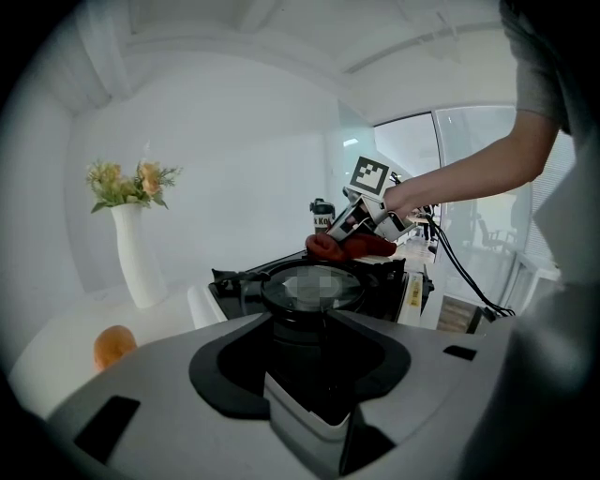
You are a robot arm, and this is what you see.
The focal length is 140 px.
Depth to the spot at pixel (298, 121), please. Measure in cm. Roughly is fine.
about 105 cm

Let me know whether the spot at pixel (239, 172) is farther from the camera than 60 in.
nope

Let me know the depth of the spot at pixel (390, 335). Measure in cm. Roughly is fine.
about 5 cm

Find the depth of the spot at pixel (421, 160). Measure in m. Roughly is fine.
about 2.02 m

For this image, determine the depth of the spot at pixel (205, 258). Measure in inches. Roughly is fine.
about 34 in

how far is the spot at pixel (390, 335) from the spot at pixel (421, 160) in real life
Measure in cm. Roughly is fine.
about 347 cm

